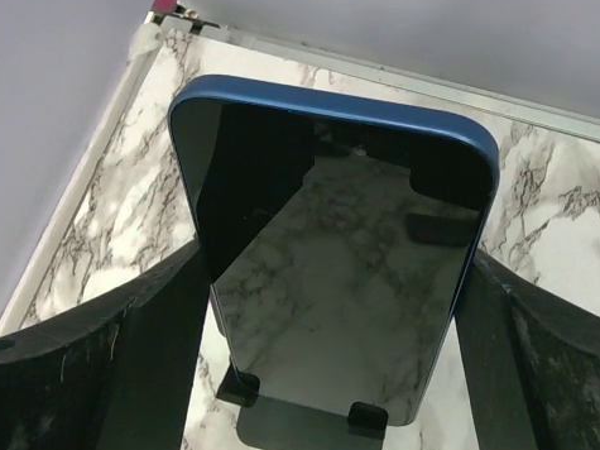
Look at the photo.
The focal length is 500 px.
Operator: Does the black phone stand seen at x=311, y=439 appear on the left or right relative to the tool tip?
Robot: Left.
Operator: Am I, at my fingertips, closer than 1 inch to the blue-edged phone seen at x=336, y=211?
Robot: No.
